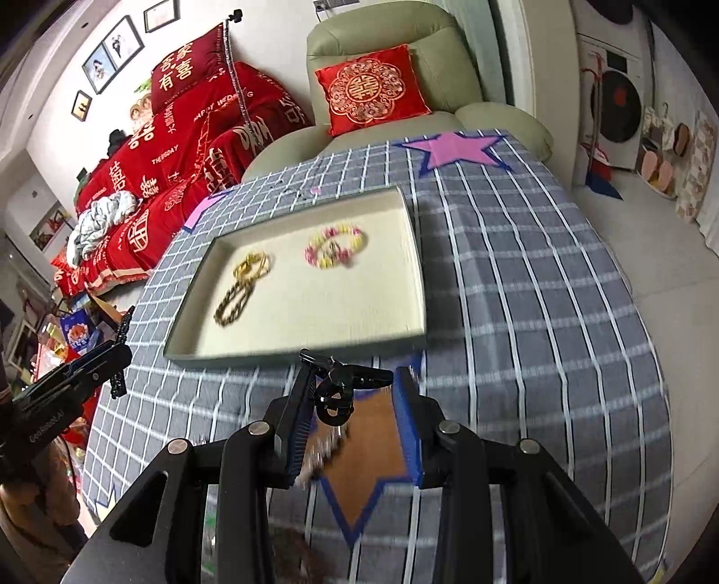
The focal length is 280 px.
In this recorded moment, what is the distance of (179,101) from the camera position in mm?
1128

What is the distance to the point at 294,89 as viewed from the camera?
1306 mm

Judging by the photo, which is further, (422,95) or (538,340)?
(422,95)

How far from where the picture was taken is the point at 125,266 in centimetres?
133.8

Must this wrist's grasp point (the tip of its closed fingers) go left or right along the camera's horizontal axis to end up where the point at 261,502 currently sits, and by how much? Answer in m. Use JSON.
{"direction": "left", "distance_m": 0.021}

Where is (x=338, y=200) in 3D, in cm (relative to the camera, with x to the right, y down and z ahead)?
(-1.8, -13.8, 34.0)

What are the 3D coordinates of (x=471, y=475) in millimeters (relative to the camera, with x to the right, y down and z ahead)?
(28, 40, 52)

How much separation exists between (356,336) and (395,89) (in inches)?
40.18

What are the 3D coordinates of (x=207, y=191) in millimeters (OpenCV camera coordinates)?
(-634, -509, 1021)

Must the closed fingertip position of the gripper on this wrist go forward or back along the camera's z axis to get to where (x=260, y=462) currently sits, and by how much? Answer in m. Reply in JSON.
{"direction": "back", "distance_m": 0.067}

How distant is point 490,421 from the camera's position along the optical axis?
0.566 ft

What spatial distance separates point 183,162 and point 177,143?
155mm

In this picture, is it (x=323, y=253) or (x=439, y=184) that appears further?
(x=439, y=184)

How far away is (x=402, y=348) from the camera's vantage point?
216mm

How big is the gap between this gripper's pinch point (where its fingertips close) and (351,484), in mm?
105

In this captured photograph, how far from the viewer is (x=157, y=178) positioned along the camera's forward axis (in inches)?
57.06

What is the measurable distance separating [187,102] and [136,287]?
4.530 feet

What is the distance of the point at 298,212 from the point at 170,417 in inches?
12.17

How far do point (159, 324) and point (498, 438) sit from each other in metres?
0.462

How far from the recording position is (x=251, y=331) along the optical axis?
288 mm

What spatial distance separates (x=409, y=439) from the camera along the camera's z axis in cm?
7.5

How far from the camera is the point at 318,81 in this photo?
2.989 feet

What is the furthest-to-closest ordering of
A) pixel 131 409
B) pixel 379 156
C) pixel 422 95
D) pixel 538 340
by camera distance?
pixel 422 95, pixel 379 156, pixel 131 409, pixel 538 340

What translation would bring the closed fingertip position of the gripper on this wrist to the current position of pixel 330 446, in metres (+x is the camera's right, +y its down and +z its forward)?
(-0.017, 0.070, 0.063)

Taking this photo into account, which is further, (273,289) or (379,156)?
(379,156)

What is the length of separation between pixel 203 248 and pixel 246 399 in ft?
1.113

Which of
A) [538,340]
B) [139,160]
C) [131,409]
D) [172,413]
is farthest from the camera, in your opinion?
[139,160]
